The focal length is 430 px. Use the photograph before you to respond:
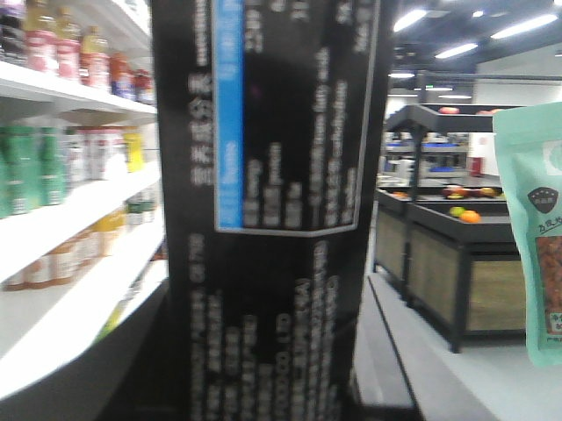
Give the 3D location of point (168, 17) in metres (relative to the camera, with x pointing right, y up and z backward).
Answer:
(-0.014, 0.025, -0.061)

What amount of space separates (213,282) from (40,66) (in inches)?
37.04

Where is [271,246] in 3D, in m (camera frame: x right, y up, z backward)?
(0.000, -0.008, -0.068)

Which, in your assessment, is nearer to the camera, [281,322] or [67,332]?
[281,322]

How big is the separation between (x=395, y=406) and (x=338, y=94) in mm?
50

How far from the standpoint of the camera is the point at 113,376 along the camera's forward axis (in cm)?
7.0

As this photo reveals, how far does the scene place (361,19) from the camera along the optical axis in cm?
6.3

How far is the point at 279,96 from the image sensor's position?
2.49 inches

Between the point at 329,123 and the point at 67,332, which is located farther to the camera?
the point at 67,332

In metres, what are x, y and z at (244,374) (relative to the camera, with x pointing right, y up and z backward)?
(-0.004, -0.030, -0.073)

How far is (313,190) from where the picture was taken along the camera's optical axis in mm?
66

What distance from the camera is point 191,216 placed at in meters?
0.069

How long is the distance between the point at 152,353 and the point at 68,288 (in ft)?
4.837

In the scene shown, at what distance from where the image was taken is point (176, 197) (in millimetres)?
69

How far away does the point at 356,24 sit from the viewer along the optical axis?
6.3 centimetres

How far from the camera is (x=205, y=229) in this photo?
0.226ft

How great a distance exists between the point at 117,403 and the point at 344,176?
4.9 centimetres

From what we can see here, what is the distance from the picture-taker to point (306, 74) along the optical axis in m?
0.063

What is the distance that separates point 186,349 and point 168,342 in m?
0.012

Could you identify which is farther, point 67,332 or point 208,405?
point 67,332
